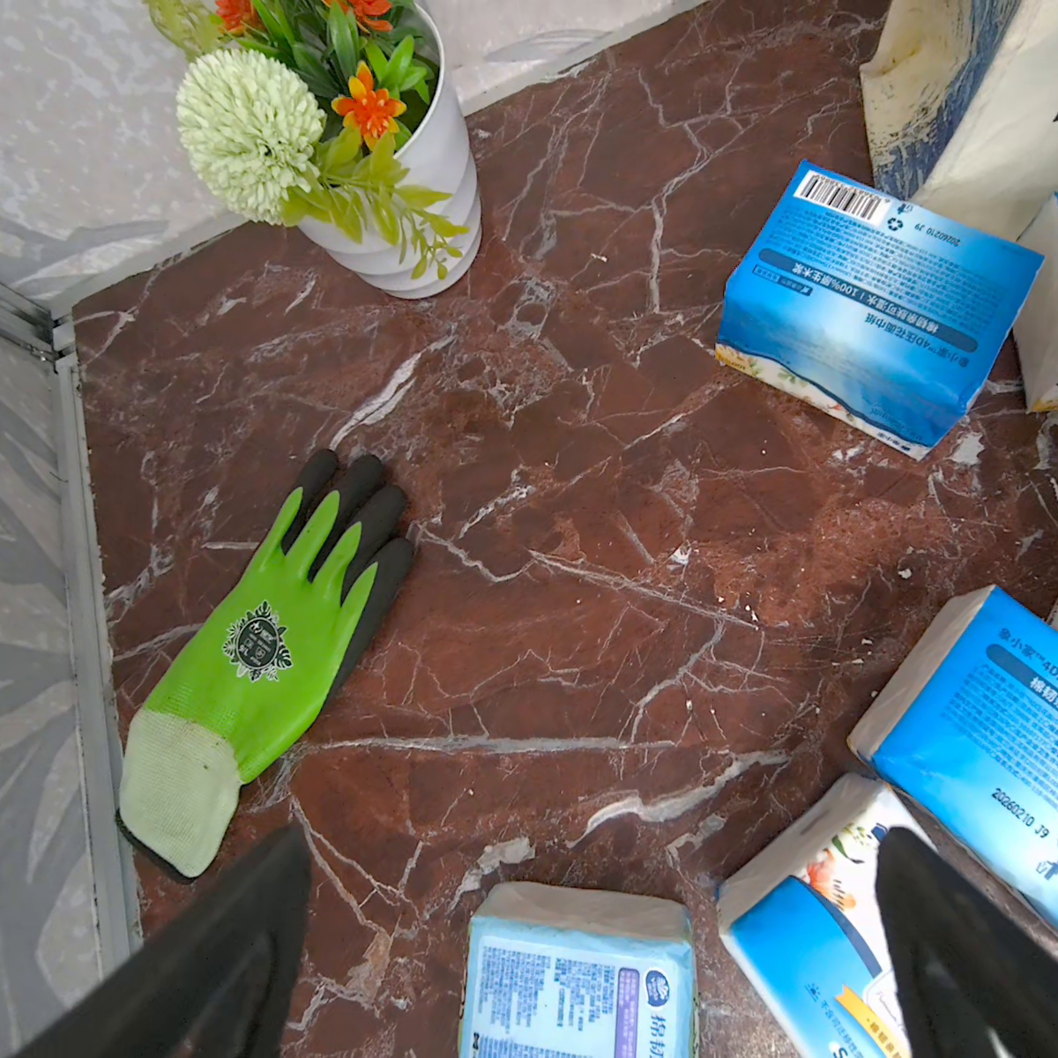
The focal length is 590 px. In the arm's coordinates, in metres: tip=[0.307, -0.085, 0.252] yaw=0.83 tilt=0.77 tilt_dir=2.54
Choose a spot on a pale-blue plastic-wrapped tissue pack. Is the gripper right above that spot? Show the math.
Pale-blue plastic-wrapped tissue pack: at (580, 964)
Where the gripper would land: (658, 759)
Error right in the picture: about -0.032 m
Error up in the picture: about -0.074 m
Picture right, in the arm's axes = (cos(yaw), sin(yaw)) = (cos(0.83), sin(0.83)) = (0.675, 0.738)
Picture up, in the arm's axes = (-sin(yaw), cos(yaw)) = (-0.738, 0.675)
Move = error right * picture right + error up * picture up = -0.032 * (0.675, 0.738) + (-0.074) * (-0.738, 0.675) = (0.033, -0.074) m
New position = tip + move = (0.307, -0.085) + (0.033, -0.074) = (0.340, -0.159) m
Distance to move = sqrt(0.033^2 + (-0.074)^2) = 0.081 m
Lined up (within 0.02 m)? 0.081 >= 0.02, so no
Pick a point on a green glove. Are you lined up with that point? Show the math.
Green glove: at (240, 696)
Where the gripper would land: (658, 759)
Error right in the picture: about -0.246 m
Error up in the picture: about 0.033 m
Picture right, in the arm's axes = (cos(yaw), sin(yaw)) = (cos(0.83), sin(0.83)) = (0.675, 0.738)
Picture up, in the arm's axes = (-sin(yaw), cos(yaw)) = (-0.738, 0.675)
Move = error right * picture right + error up * picture up = -0.246 * (0.675, 0.738) + 0.033 * (-0.738, 0.675) = (-0.190, -0.159) m
New position = tip + move = (0.307, -0.085) + (-0.190, -0.159) = (0.117, -0.244) m
Distance to move = sqrt((-0.190)^2 + (-0.159)^2) = 0.248 m
Lined up (within 0.02 m)? 0.248 >= 0.02, so no
